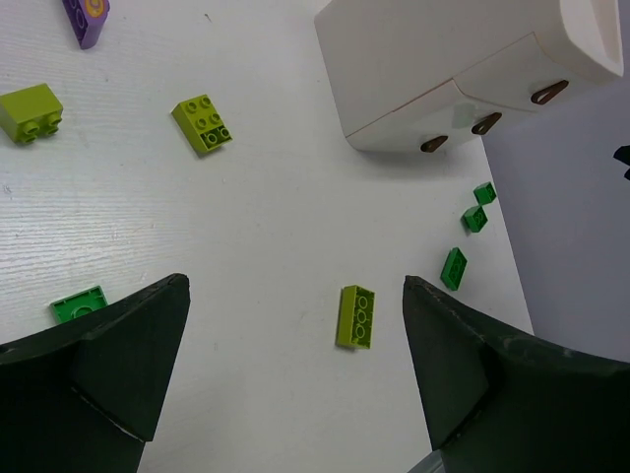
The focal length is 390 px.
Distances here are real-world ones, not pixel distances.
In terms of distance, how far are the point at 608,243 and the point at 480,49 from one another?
54.0 centimetres

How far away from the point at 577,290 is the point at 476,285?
261 mm

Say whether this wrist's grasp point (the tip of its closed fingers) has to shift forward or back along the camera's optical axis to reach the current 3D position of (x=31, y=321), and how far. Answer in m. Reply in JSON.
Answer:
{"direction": "forward", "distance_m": 0.103}

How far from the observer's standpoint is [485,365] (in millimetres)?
79

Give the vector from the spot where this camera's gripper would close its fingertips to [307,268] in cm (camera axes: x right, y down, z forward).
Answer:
(0.5, 1.3, 26.2)

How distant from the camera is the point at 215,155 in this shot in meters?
0.369

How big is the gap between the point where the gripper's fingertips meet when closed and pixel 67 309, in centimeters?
19.5

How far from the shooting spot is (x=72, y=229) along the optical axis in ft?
0.914

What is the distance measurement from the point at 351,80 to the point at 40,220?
36.7 cm

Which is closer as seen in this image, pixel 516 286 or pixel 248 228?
pixel 248 228

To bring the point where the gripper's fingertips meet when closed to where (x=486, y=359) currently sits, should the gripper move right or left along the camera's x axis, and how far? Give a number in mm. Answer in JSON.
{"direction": "right", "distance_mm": 42}

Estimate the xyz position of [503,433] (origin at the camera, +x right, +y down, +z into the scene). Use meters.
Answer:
(0.037, 0.036, 0.072)

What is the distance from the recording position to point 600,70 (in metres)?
0.418

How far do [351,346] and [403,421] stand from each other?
0.394 feet

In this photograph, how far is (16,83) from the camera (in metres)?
0.275

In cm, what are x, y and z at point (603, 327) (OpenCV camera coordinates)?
(55.2, 16.3, 71.2)

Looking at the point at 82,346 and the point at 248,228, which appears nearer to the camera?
the point at 82,346

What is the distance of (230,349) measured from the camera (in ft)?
1.107

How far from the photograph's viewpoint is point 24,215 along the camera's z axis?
0.262 metres

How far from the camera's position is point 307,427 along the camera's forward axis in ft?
1.214

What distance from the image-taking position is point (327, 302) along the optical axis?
42.0 centimetres

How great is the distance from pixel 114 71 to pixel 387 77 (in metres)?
0.282

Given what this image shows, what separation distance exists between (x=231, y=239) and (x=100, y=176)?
120mm

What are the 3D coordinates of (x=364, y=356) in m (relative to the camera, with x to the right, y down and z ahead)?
(0.065, 0.132, 0.439)

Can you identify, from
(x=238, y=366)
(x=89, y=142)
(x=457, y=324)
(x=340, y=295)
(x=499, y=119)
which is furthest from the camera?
(x=499, y=119)

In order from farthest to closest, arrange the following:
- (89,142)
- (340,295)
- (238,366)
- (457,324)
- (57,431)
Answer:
(340,295), (238,366), (89,142), (457,324), (57,431)

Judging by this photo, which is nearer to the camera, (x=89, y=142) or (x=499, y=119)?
(x=89, y=142)
